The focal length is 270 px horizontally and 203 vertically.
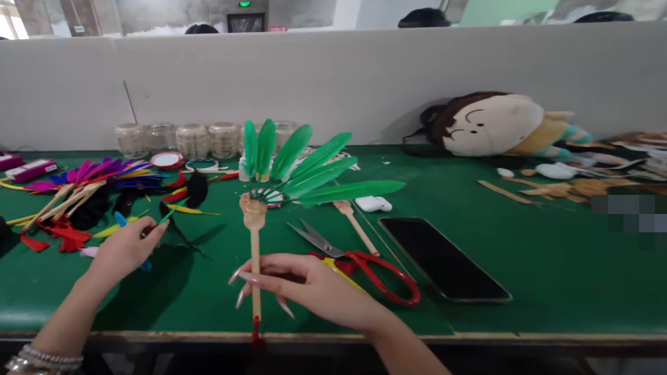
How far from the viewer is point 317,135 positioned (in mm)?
791

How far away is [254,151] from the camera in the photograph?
28.5 cm

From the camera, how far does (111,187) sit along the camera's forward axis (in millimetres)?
465

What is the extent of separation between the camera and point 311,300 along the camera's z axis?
0.28 metres

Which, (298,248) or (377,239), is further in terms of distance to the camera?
(377,239)

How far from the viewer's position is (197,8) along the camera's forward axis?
510.1 centimetres

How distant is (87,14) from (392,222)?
8260mm

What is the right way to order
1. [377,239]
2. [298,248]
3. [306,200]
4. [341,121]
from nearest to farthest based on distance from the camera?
[306,200] → [298,248] → [377,239] → [341,121]

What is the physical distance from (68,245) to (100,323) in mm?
174

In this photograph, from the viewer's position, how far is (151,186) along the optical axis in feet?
1.67

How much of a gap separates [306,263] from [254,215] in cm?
7.5

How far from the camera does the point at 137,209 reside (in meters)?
0.44

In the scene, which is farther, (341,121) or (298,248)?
(341,121)

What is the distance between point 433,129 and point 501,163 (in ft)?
0.59

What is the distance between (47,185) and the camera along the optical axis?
1.441 feet

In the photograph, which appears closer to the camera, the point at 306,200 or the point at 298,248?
the point at 306,200

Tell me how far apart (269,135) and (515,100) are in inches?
27.39

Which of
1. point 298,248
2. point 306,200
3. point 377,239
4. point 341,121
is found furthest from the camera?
point 341,121

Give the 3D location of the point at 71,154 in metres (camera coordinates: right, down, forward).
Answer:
(-0.767, -0.111, 0.614)

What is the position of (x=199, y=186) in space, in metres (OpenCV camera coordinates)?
(-0.270, 0.004, 0.536)

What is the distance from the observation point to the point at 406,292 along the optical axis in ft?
1.35

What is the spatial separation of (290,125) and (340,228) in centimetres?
37.9

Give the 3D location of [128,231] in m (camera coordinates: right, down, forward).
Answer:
(-0.259, 0.086, 0.312)
